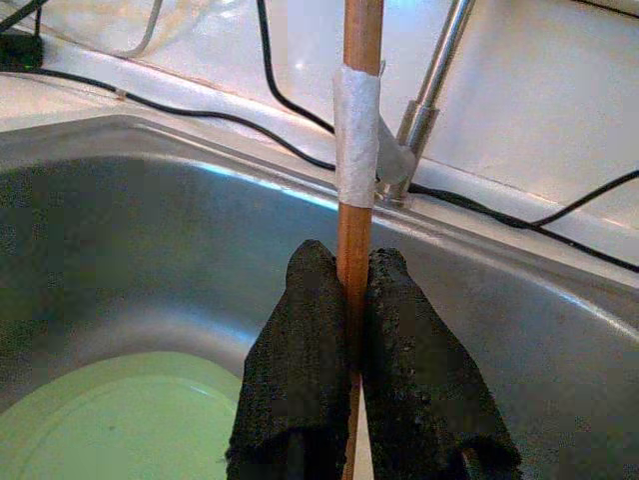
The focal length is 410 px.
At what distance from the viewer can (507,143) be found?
0.374m

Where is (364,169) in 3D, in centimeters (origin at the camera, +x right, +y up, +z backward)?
(0.9, 1.3, -8.0)

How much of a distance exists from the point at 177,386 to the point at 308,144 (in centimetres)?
24.7

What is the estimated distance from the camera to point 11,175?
246 millimetres

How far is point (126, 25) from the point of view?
40.2cm

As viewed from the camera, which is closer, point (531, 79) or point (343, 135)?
point (343, 135)

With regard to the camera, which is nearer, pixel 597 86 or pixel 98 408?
pixel 98 408

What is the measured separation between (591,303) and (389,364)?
0.303 metres

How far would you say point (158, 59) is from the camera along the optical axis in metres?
0.417

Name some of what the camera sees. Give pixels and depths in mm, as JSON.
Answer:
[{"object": "thin wooden stick", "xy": [359, 99], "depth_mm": 76}]

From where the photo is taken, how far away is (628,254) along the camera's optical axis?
37.7 centimetres

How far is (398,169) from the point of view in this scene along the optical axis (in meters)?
0.313

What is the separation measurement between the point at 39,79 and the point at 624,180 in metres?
0.543

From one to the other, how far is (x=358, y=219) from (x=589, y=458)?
0.320 m

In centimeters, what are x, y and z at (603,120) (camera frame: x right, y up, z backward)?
(25.0, 9.9, -34.8)

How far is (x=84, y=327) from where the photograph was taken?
0.322 meters

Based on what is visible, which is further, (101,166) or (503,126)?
(503,126)

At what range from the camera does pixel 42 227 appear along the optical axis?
270 millimetres
